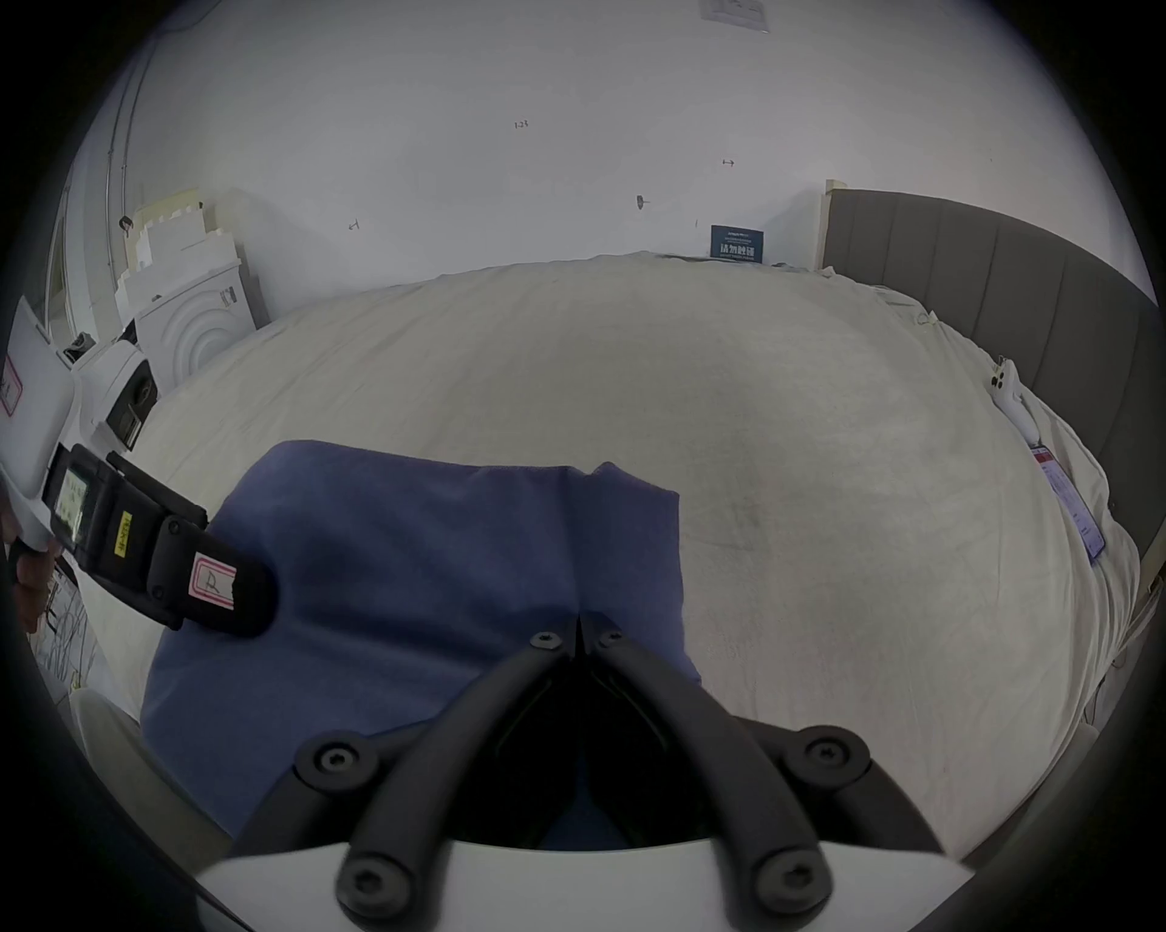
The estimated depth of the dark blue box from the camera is 0.871 m.
